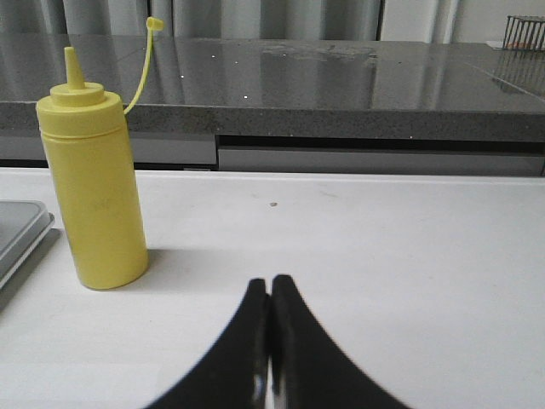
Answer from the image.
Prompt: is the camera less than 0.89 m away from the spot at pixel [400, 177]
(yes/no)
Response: Yes.

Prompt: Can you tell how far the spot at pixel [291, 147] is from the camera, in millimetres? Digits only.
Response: 598

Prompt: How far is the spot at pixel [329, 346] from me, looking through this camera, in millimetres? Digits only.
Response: 79

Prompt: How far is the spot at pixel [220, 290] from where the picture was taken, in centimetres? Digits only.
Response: 37.7

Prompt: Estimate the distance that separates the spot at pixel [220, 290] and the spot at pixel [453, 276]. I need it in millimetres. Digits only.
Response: 218

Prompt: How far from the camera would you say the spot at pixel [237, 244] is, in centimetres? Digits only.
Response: 44.1

